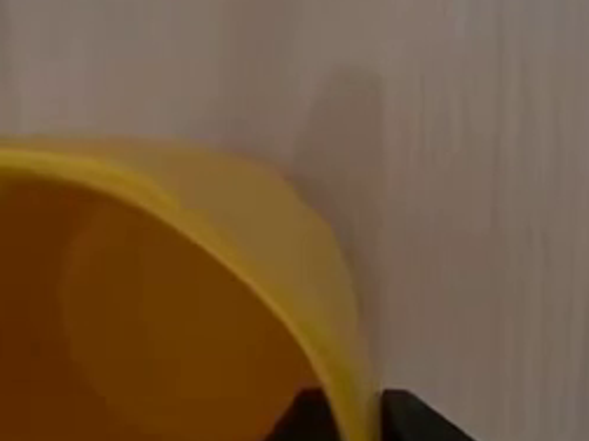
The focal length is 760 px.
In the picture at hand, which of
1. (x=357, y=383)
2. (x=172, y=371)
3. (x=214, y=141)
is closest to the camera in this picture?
(x=357, y=383)

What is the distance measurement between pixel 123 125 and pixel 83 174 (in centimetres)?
11.9

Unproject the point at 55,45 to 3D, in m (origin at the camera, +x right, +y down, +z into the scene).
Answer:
(-0.062, -0.045, 0.202)

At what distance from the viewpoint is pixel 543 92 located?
0.546 feet

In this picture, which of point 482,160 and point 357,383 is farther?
point 482,160

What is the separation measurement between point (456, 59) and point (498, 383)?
0.240 ft

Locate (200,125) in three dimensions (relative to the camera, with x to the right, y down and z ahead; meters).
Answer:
(-0.023, -0.023, 0.190)

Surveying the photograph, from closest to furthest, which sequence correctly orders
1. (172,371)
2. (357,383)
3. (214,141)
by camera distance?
(357,383), (172,371), (214,141)

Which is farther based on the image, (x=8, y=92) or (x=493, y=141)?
(x=8, y=92)

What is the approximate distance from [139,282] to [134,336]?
0.012m

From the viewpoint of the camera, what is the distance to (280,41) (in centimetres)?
18.0

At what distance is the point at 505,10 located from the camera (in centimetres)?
16.7

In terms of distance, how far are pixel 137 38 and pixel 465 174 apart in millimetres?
88

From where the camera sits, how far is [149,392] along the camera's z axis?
0.514ft

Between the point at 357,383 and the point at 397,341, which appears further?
the point at 397,341

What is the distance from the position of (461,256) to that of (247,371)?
56 mm

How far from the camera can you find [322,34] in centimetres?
17.7

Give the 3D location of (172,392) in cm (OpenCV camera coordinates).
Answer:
(-2.5, 3.6, 15.6)

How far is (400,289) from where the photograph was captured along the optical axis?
6.91 inches

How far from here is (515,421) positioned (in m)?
0.171

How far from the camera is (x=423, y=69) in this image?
0.562 feet

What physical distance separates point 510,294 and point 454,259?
1.5 cm

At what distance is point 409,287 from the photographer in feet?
0.574
